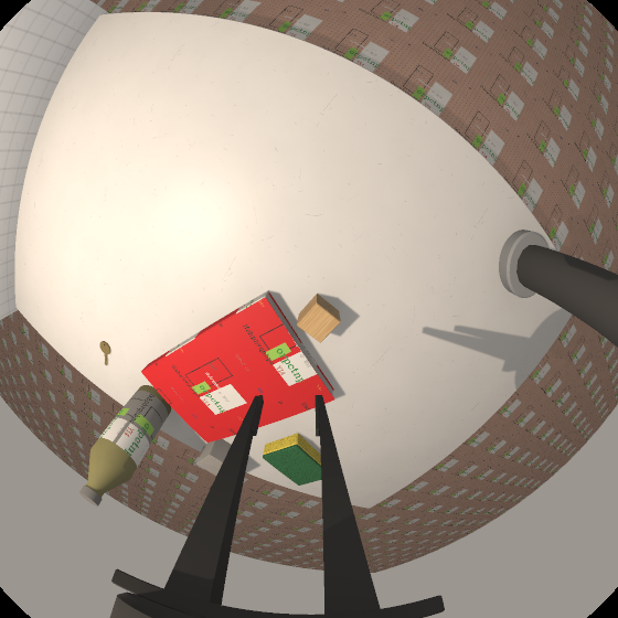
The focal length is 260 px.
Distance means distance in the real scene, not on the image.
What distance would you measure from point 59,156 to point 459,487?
10.067 feet

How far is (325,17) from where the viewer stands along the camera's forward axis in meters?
0.616

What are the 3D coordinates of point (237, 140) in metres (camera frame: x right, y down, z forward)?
(-0.076, -0.181, 0.230)

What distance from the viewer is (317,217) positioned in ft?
0.854

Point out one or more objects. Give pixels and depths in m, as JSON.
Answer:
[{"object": "sponge", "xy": [295, 459], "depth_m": 0.362}, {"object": "key", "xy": [105, 350], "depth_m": 0.336}, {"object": "block", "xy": [318, 318], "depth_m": 0.267}, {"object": "bottle", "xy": [125, 443], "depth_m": 0.253}, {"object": "book", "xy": [240, 371], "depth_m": 0.310}]

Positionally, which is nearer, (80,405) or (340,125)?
(340,125)

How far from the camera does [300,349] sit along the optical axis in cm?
30.3

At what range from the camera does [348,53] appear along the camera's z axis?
0.701 m

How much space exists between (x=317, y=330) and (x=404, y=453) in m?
0.313

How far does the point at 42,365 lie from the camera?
4.747ft

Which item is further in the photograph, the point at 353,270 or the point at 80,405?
the point at 80,405

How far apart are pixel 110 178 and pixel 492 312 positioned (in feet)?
1.786

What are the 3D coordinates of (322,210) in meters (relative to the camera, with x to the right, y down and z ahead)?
(0.014, -0.103, 0.257)

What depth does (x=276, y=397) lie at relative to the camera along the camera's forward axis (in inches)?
12.75

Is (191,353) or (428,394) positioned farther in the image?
(428,394)

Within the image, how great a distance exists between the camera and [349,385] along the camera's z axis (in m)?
0.338

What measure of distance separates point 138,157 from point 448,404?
22.12 inches

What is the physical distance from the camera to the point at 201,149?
233 mm
